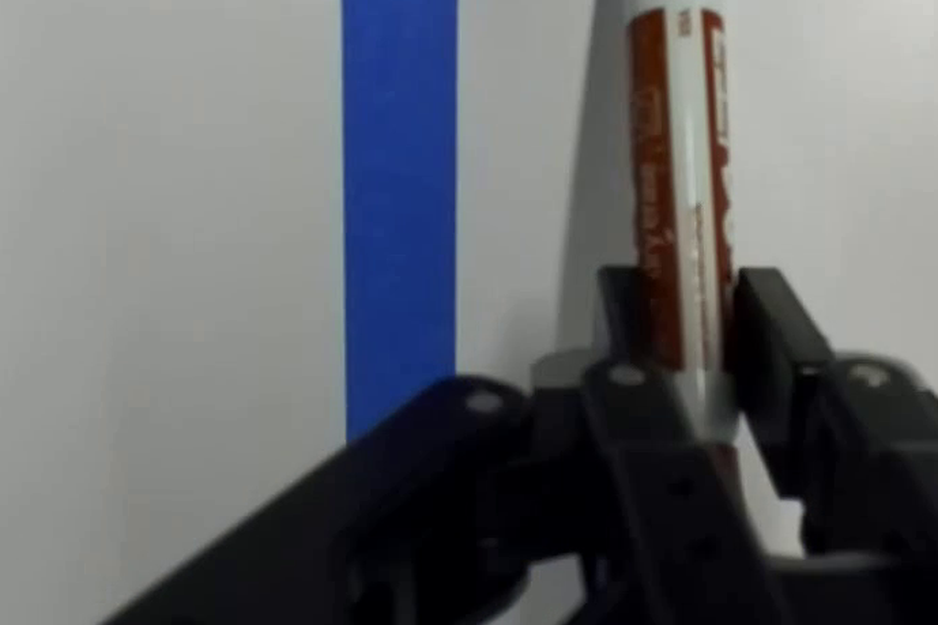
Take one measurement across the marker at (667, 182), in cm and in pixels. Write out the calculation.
Real size ≈ 1.5 cm
Opposite edges: (634, 184), (727, 181)
Size in pixels = √((727 - 634)² + (184 - 181)²) = 93 px
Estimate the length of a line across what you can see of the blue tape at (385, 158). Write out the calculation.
Real size ≈ 2.3 cm
Opposite edges: (343, 84), (455, 84)
Size in pixels = 455 - 343 = 112 px
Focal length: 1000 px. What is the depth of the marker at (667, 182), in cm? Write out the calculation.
Distance from the camera = focal length × real size / size in pixels = 1000 × 1.5 / 93 = 16.1 cm
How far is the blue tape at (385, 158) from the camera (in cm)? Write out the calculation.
Distance from the camera = focal length × real size / size in pixels = 1000 × 2.3 / 112 = 20.5 cm
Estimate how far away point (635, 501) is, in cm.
9.5
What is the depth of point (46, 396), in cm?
21.8
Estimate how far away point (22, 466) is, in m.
0.22
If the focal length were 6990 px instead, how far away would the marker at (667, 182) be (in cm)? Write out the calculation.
Distance from the camera = focal length × real size / size in pixels = 6990 × 1.5 / 93 = 112.7 cm
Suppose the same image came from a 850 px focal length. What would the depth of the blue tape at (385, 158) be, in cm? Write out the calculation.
Distance from the camera = focal length × real size / size in pixels = 850 × 2.3 / 112 = 17.5 cm
